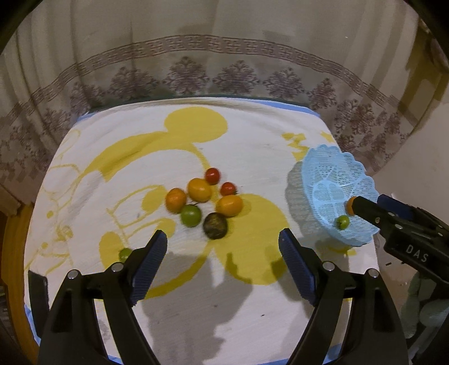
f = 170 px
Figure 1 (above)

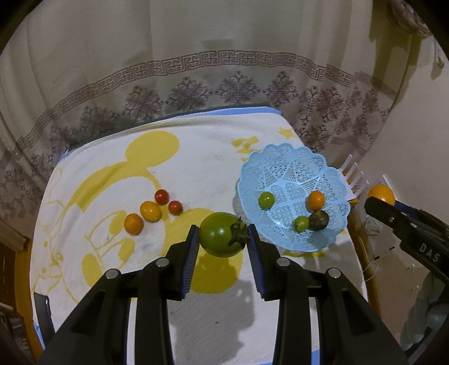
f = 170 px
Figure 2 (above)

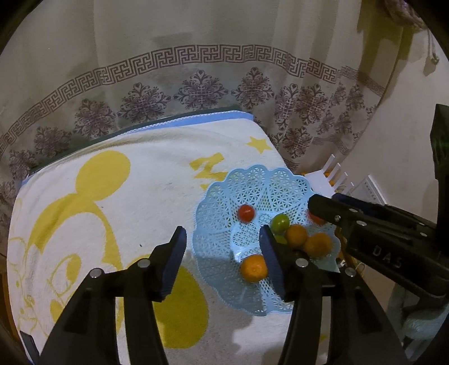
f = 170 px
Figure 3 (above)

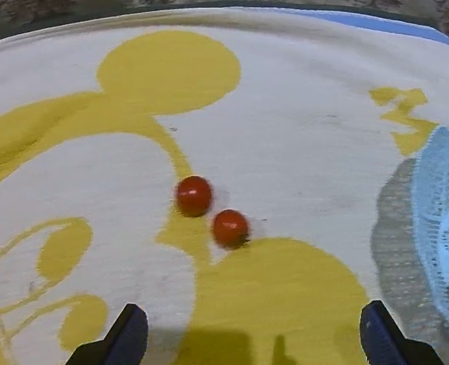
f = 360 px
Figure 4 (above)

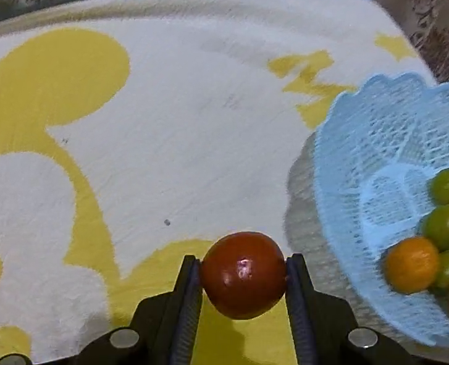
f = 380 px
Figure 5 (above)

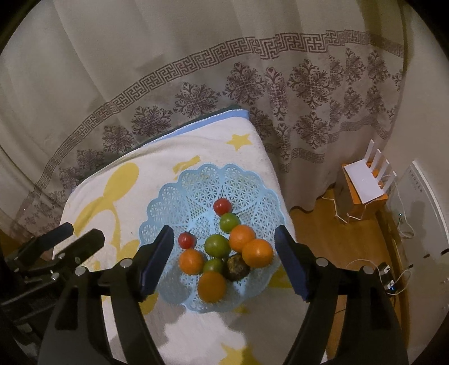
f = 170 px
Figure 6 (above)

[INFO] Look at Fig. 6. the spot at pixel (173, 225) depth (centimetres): 27.9
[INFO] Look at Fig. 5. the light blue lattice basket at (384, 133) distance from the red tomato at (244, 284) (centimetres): 23.3
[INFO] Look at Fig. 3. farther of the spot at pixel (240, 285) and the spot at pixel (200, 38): spot at pixel (200, 38)
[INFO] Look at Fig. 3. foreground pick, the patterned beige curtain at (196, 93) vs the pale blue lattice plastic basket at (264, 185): pale blue lattice plastic basket
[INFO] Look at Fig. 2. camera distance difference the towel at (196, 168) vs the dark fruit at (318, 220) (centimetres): 10.8
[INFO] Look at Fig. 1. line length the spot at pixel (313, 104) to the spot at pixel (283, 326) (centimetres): 65.7
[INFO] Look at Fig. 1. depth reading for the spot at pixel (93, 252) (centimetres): 21.8
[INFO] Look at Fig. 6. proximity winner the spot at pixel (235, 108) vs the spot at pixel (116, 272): spot at pixel (116, 272)
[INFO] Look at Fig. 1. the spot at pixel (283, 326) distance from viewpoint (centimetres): 18.9
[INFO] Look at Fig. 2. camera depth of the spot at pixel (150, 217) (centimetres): 29.2
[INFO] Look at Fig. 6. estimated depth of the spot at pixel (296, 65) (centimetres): 32.9
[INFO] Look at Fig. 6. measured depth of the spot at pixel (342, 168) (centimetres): 72.4
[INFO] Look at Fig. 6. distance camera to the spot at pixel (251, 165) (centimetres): 31.2
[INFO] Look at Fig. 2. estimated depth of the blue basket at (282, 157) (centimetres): 33.9
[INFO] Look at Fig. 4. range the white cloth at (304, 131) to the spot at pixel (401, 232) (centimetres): 12.0
